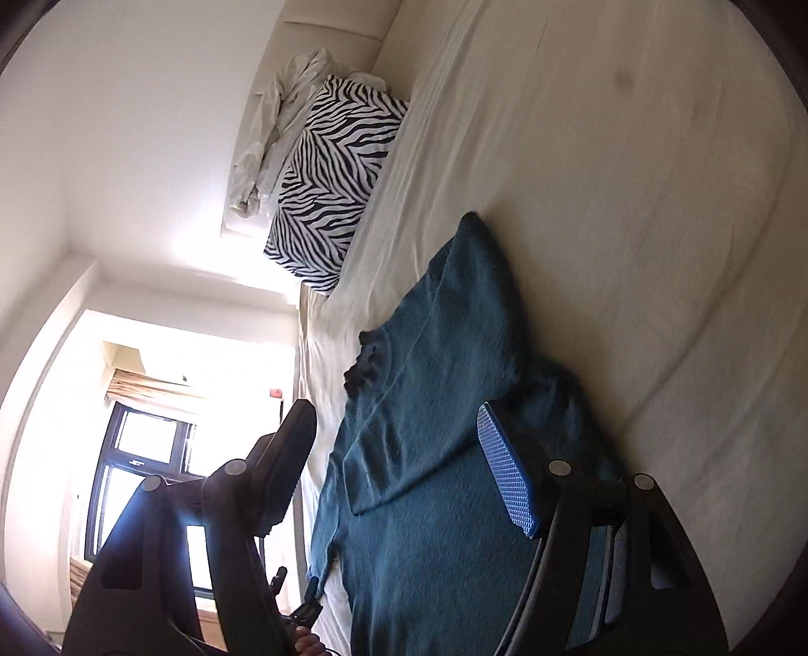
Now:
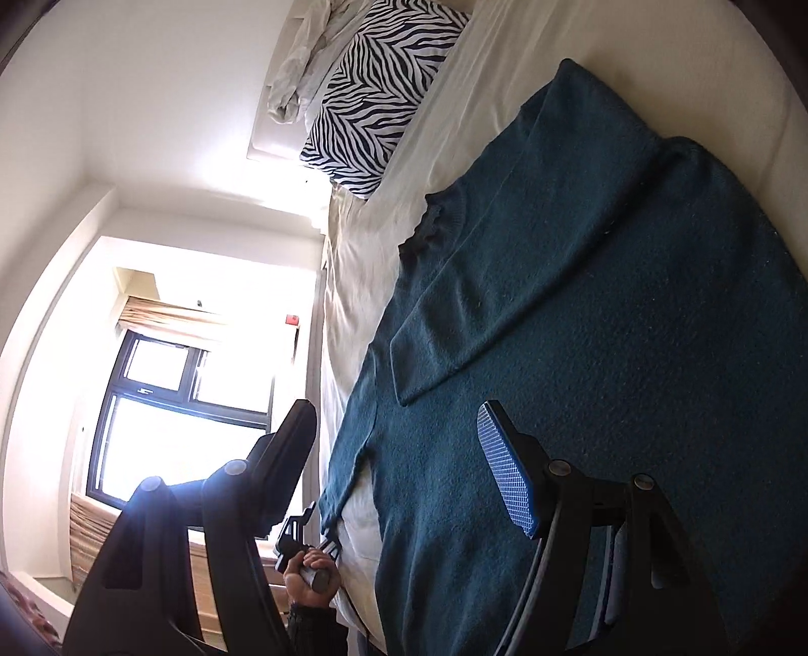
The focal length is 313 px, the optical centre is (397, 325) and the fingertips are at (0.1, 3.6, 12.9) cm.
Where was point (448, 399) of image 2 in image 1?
[384, 520]
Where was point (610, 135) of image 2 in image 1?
[490, 337]
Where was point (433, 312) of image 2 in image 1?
[369, 447]
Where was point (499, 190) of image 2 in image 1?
[411, 350]
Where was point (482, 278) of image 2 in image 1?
[399, 432]
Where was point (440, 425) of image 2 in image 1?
[380, 539]
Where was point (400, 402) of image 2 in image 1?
[353, 513]
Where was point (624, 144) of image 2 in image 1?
[498, 351]
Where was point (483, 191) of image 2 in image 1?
[402, 342]
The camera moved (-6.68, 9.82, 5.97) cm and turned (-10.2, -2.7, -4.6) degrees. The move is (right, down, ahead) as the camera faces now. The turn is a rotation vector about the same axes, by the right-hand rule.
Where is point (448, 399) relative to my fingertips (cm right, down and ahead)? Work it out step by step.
Match in image 1: (384, 520)
Lens distortion: too large to triangulate
Depth ≈ 29.4 cm
Right of the camera ≈ 5.0 cm
Down from the camera ≈ 7.2 cm
Offset = (right, down, depth) − fingertips = (5.0, 7.2, 29.4) − (0.1, 3.6, 12.9) = (4.9, 3.6, 16.5) cm
Would closing now pinch that exact spot? no
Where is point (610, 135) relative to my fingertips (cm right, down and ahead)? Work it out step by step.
Match in image 1: (490, 337)
Lens distortion: too large to triangulate
Depth ≈ 14.3 cm
Right of the camera ≈ 14.3 cm
Down from the camera ≈ -12.7 cm
Offset = (right, down, depth) − fingertips = (14.3, -12.7, 14.3) − (0.1, 3.6, 12.9) = (14.2, -16.3, 1.4) cm
Would closing now pinch that exact spot? no
